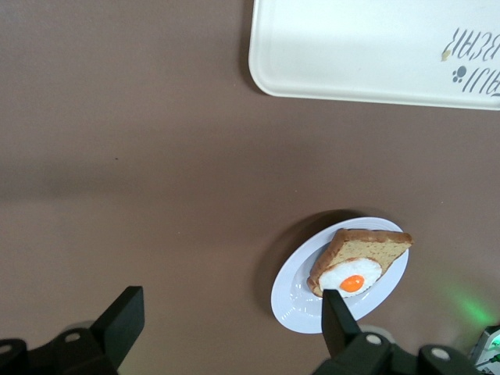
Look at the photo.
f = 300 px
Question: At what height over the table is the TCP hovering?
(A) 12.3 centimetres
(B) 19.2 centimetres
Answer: (B) 19.2 centimetres

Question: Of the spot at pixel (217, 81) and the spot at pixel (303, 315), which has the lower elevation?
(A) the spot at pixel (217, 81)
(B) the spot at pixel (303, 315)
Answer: (A) the spot at pixel (217, 81)

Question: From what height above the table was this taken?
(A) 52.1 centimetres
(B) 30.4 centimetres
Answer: (B) 30.4 centimetres

